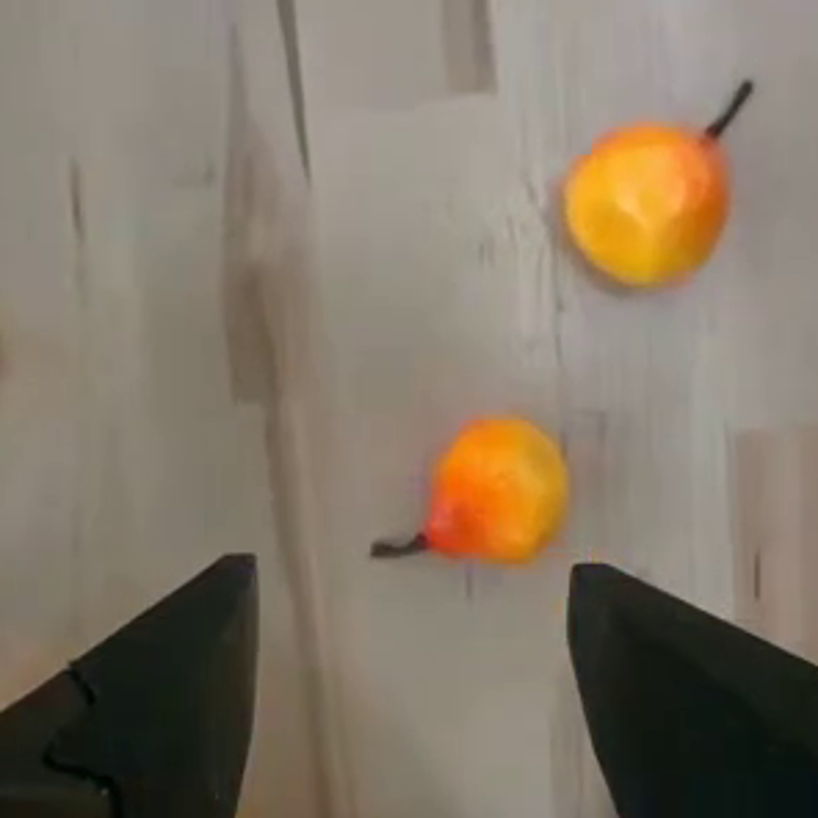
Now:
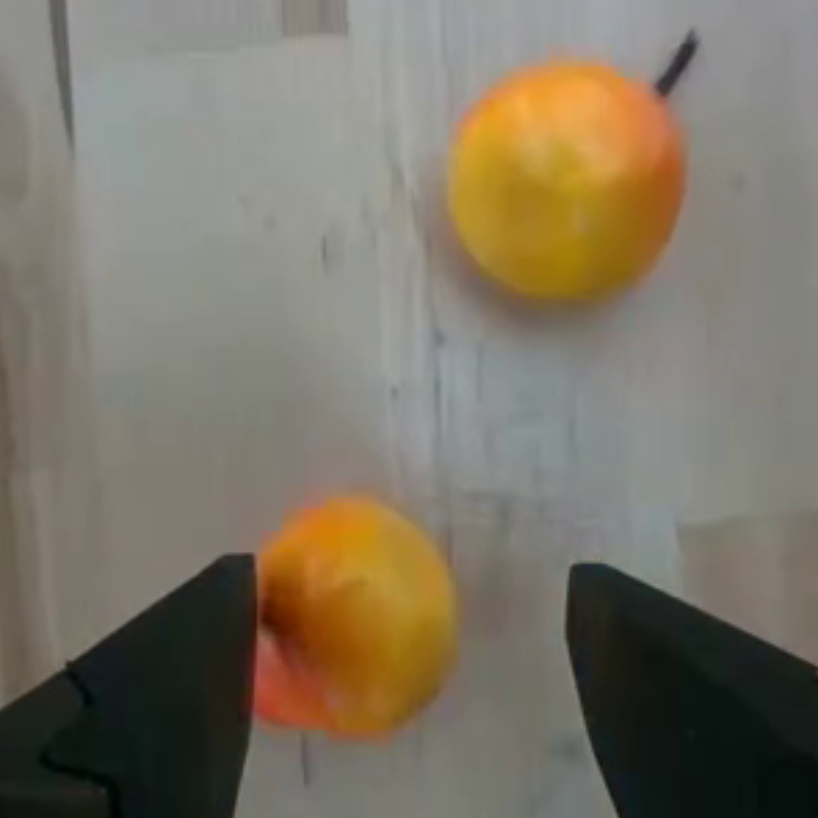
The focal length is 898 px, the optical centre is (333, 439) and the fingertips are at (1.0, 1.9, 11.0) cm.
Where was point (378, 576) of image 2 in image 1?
[518, 468]
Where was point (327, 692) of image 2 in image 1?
[485, 539]
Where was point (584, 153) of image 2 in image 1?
[658, 196]
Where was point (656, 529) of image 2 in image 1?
[710, 433]
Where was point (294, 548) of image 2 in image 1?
[463, 451]
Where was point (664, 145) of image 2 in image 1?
[714, 183]
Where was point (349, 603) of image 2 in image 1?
[499, 485]
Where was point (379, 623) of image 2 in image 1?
[519, 497]
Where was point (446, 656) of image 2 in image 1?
[563, 516]
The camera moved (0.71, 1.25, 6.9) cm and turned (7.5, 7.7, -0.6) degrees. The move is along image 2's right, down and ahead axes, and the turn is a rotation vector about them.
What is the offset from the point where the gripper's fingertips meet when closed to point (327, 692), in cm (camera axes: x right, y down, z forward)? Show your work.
Match in image 1: (485, 539)
Lens distortion: small
Without the rotation = (485, 539) rotated by (-7.5, -7.7, 0.6) degrees = (363, 659)
Shift in x = 363 − 327 = 36 px
Pixels from centre = 363 − 333 = 30 px
Depth = (focal length × move right − pixels from centre × move ahead) ÷ shift = (898 × 0.71 − 30 × 6.9) ÷ 36 = (637.58 − 207) ÷ 36 = 430.58 ÷ 36 = 12.0 cm
Right of the camera = (x − centre x) × depth ÷ focal length = (327 − 333) × 12.0 ÷ 898 = -0.1 cm
Down from the camera = (y − centre y) × depth ÷ focal length = (692 − 439) × 12.0 ÷ 898 = 3.4 cm
Offset = (right, down, depth) − fingertips = (-0.1, 3.4, 12.0) − (1.0, 1.9, 11.0) = (-1.1, 1.5, 1.0) cm
Would closing now pinch that exact spot? maybe
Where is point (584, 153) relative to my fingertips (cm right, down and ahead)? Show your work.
Match in image 1: (658, 196)
Lens distortion: small
Without the rotation = (658, 196) rotated by (-7.5, -7.7, 0.6) degrees = (522, 328)
Shift in y = 328 − 153 = 175 px
Pixels from centre = 328 − 439 = -111 px
Depth = (focal length × move down − pixels from centre × move ahead) ÷ shift = (898 × 1.25 − (-111) × 6.9) ÷ 175 = (1122.5 − (-765.9)) ÷ 175 = 1888.4 ÷ 175 = 10.8 cm
Right of the camera = (x − centre x) × depth ÷ focal length = (584 − 333) × 10.8 ÷ 898 = 3.0 cm
Down from the camera = (y − centre y) × depth ÷ focal length = (153 − 439) × 10.8 ÷ 898 = -3.4 cm
Offset = (right, down, depth) − fingertips = (3.0, -3.4, 10.8) − (1.0, 1.9, 11.0) = (2.0, -5.3, -0.2) cm
Would closing now pinch that exact spot? no
